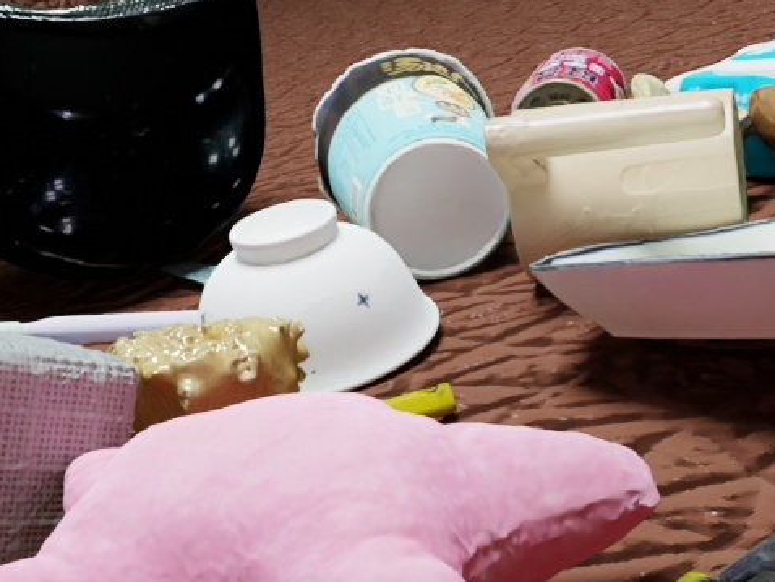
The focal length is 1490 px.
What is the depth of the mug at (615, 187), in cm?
69.3
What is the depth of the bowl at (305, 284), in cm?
68.5
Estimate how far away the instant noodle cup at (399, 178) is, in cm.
80.7
